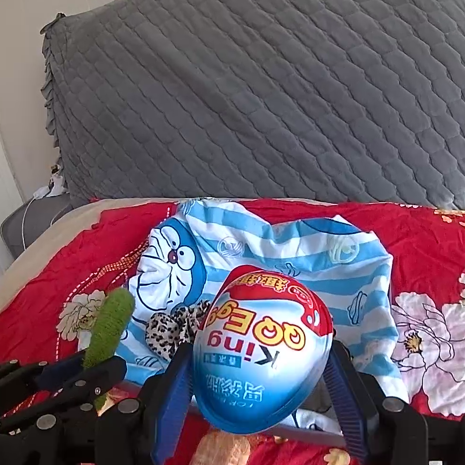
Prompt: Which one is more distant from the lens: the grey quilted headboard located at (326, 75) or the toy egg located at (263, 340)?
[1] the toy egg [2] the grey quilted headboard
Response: [2]

